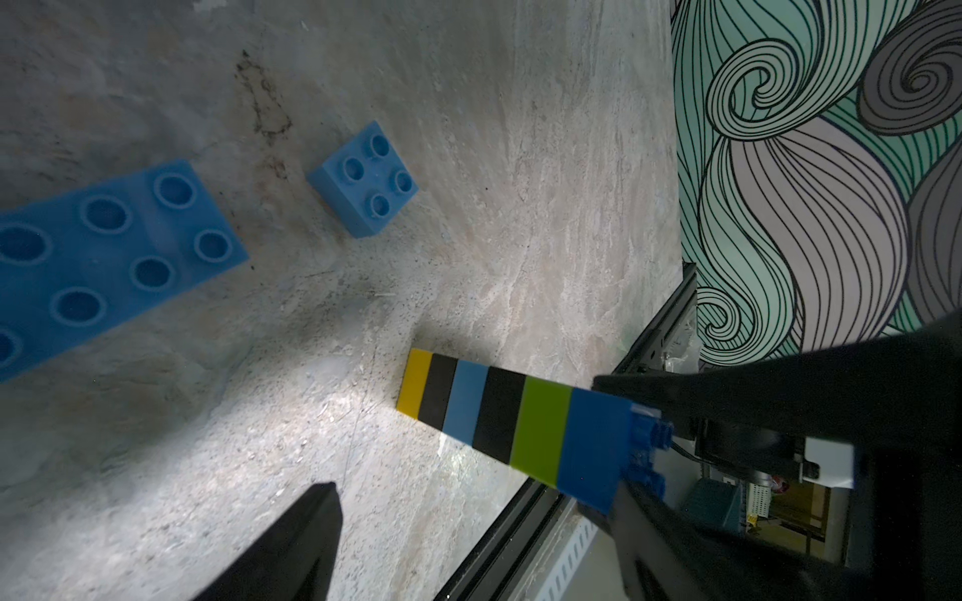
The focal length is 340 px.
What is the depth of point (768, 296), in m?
0.532
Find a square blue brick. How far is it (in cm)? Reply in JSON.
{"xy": [365, 180], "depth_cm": 13.8}
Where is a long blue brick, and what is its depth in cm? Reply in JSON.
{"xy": [103, 250], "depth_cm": 9.0}
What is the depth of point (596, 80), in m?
0.307
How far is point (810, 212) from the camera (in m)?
0.468
